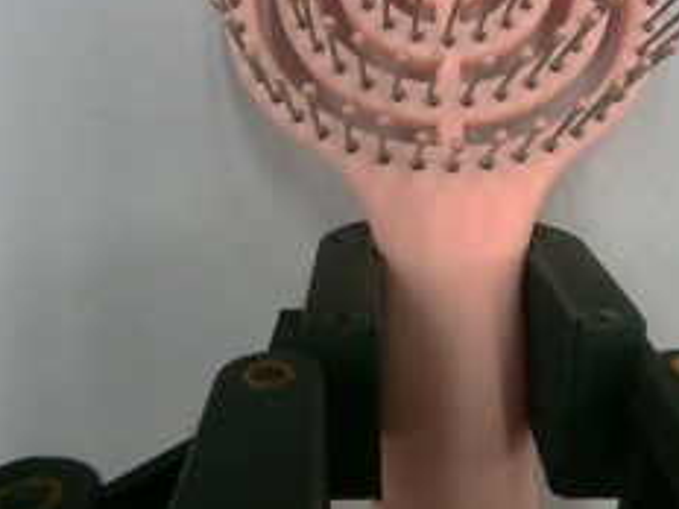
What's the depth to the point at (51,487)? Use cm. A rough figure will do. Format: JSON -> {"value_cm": 6}
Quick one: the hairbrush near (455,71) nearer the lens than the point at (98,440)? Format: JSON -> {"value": true}
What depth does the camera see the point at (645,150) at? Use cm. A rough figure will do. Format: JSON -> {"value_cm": 11}
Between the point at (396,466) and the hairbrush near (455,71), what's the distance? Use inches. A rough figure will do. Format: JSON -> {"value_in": 2}
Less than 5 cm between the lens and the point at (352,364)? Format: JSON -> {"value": false}
